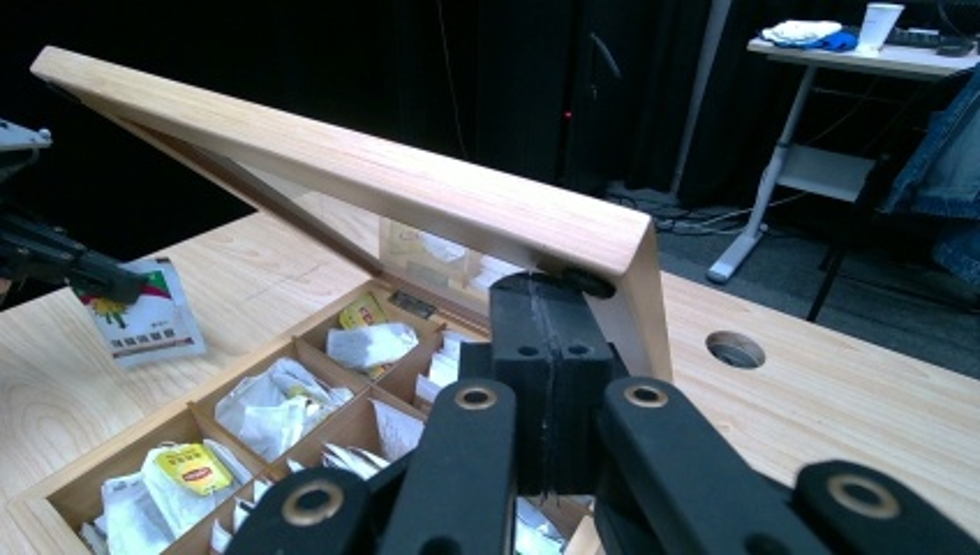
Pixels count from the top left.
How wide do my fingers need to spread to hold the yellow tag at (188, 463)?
0.8 inches

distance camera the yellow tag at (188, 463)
10.1 inches

